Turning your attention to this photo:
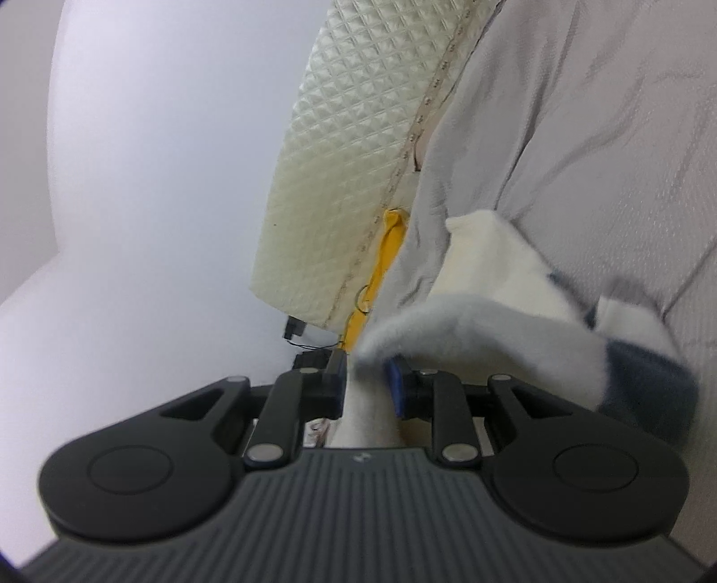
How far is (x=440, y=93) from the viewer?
0.76 m

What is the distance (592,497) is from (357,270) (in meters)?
1.07

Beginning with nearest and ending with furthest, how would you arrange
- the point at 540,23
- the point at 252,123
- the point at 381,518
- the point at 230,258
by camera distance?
the point at 381,518, the point at 540,23, the point at 252,123, the point at 230,258

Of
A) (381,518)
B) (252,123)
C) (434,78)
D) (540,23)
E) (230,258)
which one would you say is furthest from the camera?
(230,258)

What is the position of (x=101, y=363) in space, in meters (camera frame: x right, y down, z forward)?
(-1.374, 0.430, 1.272)

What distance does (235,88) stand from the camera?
2.790 ft

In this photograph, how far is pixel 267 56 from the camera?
792 mm

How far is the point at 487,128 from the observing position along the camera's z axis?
1.760 feet

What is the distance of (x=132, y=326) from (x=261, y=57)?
1.27 metres

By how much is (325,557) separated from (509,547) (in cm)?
2.7

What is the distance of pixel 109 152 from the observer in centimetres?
93.9

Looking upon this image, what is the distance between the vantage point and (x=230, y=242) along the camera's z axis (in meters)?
1.15

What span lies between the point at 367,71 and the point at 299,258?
0.64 metres

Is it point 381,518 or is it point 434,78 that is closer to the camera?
point 381,518

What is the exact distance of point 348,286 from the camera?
1.14 m

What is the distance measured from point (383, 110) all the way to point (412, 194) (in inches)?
10.01

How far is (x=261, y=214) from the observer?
1.08 metres

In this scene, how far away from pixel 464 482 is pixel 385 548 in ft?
0.06

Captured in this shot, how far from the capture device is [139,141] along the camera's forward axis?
93.3cm

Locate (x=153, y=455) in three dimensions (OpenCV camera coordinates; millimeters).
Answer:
(-41, 34, 48)

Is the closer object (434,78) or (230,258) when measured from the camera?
(434,78)

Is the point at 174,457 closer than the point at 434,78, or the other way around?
the point at 174,457

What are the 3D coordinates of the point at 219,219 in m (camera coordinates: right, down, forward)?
(-0.534, -0.223, 1.102)
